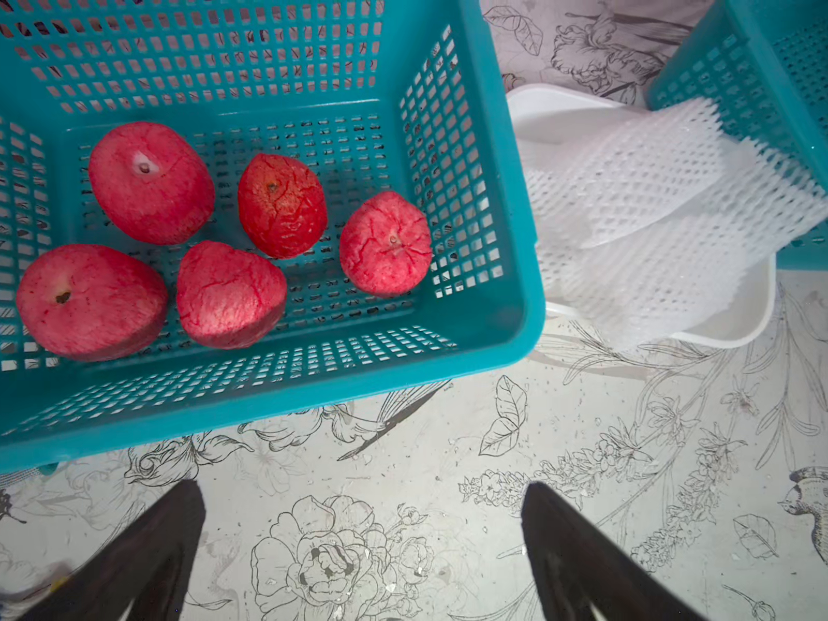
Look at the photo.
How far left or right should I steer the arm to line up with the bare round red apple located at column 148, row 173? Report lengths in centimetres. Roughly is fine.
left 14 cm

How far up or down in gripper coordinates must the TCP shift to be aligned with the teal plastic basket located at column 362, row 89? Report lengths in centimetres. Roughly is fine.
up 11 cm

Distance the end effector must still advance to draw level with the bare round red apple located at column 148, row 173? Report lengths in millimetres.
approx. 169 mm

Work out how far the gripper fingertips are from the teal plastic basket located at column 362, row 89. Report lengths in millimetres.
approx. 307 mm

